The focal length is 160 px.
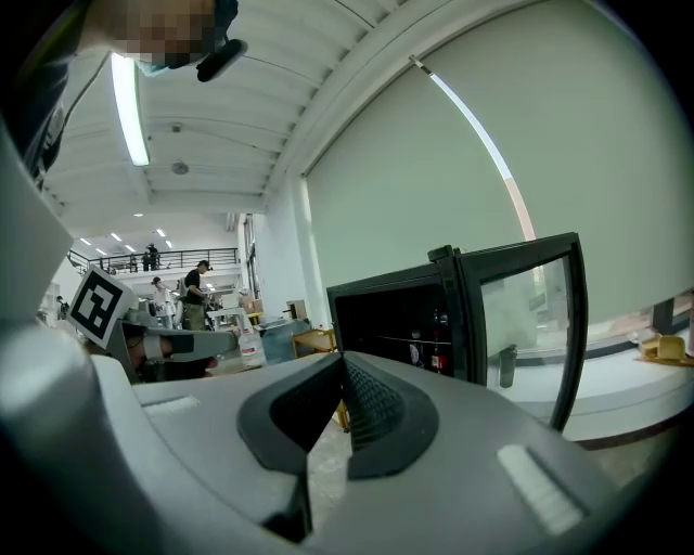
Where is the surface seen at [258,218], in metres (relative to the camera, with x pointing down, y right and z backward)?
(-1.071, -1.726, -2.956)

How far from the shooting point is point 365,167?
1.188 meters

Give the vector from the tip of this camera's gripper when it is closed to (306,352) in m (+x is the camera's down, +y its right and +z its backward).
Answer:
(0.735, -0.376, -1.379)

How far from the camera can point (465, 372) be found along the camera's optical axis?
153 millimetres

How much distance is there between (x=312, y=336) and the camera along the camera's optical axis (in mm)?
1358

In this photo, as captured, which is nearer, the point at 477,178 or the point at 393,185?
the point at 477,178

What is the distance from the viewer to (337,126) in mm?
1276

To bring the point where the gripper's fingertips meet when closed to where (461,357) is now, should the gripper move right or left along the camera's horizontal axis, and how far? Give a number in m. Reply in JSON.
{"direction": "right", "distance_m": 0.148}

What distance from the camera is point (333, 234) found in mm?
1569

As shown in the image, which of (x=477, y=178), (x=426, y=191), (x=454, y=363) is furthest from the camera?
(x=426, y=191)

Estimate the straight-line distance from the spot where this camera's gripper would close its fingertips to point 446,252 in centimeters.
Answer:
17.3

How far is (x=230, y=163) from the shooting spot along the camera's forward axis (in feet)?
5.256

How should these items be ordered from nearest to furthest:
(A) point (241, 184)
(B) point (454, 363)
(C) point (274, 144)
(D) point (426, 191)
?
(B) point (454, 363)
(D) point (426, 191)
(C) point (274, 144)
(A) point (241, 184)

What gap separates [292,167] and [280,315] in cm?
208.8

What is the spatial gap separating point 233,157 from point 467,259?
2478mm

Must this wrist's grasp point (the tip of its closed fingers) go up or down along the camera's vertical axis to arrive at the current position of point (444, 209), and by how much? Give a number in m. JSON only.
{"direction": "up", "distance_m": 0.407}

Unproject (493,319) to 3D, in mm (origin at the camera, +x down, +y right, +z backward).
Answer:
(63, 198, -171)

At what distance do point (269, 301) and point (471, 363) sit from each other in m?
3.071

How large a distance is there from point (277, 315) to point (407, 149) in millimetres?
2721

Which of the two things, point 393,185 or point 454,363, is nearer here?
point 454,363

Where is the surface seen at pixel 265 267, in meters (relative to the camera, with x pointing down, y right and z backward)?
(-0.092, -1.458, -2.802)

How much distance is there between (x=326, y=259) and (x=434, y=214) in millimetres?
1105

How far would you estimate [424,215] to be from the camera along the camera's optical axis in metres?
0.907

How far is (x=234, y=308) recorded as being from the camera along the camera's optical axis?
228.5 centimetres

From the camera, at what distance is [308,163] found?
171.9 centimetres

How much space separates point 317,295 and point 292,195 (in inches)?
46.97

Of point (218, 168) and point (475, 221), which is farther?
point (218, 168)
